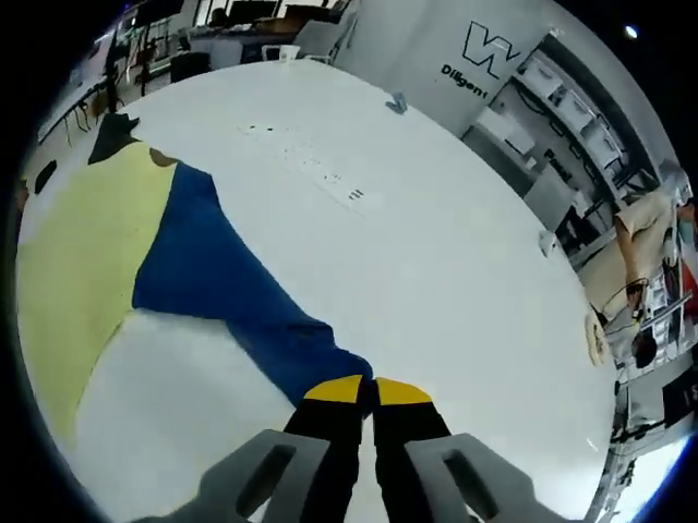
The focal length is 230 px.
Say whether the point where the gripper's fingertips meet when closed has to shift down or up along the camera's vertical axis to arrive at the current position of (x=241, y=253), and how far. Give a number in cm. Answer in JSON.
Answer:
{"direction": "up", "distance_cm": 7.4}

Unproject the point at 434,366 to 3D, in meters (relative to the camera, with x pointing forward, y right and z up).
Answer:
(0.242, 0.086, -0.109)

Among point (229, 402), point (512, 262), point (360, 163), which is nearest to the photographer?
point (229, 402)

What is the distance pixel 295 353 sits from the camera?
0.538 feet

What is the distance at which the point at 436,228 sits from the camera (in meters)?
0.351

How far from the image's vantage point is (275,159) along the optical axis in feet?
0.965

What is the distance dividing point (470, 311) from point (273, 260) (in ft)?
0.878

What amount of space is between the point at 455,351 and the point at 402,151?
1.293 feet

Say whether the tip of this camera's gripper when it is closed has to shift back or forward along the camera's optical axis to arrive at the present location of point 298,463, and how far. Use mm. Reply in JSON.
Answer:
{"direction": "back", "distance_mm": 83}

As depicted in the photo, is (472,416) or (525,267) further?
(525,267)

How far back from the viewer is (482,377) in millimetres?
259

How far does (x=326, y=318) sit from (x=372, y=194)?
20.0 cm

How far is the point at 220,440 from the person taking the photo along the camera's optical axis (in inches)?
5.18

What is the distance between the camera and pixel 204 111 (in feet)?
0.977

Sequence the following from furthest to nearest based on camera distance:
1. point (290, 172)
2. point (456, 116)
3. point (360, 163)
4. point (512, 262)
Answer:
point (456, 116) → point (512, 262) → point (360, 163) → point (290, 172)

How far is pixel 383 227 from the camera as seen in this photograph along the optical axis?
1.004 feet

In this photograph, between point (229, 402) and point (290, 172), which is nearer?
point (229, 402)

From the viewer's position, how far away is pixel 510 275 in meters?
0.388

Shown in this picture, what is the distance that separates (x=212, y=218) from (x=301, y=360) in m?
0.173

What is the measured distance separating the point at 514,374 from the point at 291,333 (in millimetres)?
341

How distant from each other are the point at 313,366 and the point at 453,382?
18.1 cm

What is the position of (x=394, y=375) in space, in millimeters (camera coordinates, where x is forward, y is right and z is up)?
(221, 35, -107)

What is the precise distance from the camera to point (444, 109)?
180.3 centimetres

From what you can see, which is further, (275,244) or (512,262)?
(512,262)

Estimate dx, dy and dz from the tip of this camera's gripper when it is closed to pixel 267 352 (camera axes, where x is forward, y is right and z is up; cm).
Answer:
(4.5, -8.8, -1.1)

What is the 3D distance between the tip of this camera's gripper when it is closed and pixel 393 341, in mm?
114

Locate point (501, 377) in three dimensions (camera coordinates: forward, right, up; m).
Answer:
(0.271, 0.209, -0.157)
